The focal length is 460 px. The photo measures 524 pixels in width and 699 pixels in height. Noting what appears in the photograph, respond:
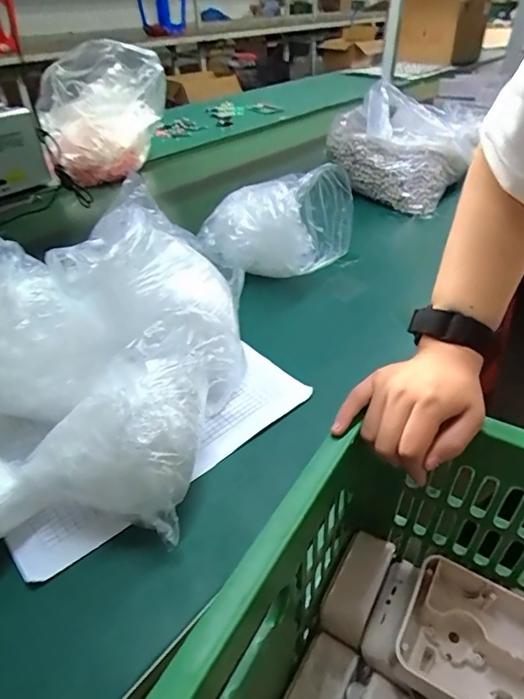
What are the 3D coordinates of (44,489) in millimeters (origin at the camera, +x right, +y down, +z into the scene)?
(-162, 105, 347)

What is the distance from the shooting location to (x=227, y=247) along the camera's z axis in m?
0.646

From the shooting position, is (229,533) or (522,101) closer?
(522,101)

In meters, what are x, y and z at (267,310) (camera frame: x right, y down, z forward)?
(0.008, -0.055, 0.653)

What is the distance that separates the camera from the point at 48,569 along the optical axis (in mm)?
334

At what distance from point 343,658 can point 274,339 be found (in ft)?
1.304

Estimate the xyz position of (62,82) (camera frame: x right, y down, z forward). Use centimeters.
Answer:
(-43.6, -58.5, 102.3)

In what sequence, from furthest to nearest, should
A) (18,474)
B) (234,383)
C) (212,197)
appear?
(212,197), (234,383), (18,474)

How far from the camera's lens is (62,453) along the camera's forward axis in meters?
0.343

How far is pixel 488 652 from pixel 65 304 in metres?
0.459

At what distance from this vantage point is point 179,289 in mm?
429

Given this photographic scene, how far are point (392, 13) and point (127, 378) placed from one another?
1.853 meters

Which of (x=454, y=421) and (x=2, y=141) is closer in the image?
(x=454, y=421)

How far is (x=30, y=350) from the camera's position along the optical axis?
387 mm

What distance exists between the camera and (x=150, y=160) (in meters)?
1.099

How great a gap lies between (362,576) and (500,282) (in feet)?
1.003

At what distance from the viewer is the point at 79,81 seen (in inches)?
40.12

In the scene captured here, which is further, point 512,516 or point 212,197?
point 212,197

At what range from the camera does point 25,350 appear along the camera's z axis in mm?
384

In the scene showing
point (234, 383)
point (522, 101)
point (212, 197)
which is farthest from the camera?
point (212, 197)

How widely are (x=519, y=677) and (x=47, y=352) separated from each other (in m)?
0.469

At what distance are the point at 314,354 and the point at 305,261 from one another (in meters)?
0.171

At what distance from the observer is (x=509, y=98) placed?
327mm
